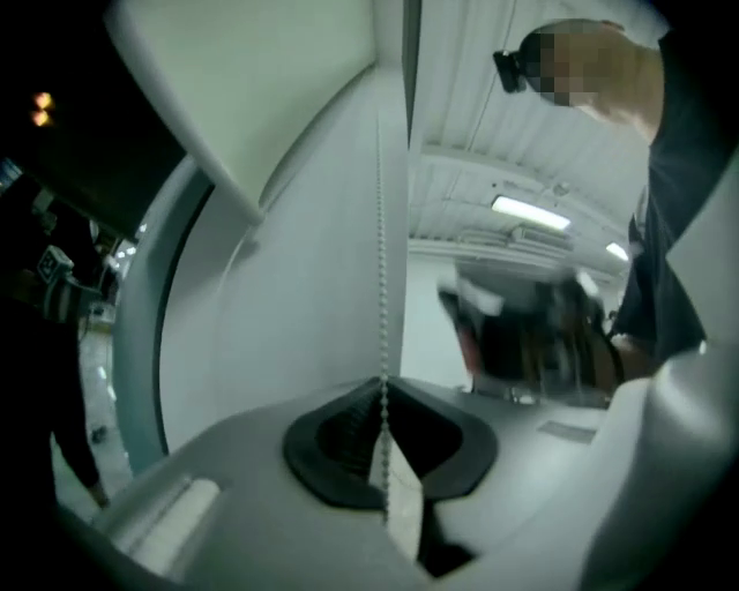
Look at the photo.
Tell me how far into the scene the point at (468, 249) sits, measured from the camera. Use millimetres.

Approx. 2313 millimetres

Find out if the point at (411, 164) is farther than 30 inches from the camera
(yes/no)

Yes

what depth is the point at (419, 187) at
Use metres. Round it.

Approx. 1.74 metres

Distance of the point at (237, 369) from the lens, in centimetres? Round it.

Approx. 15 centimetres

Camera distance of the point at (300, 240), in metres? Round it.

Approx. 0.19 metres

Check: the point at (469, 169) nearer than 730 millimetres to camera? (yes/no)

No

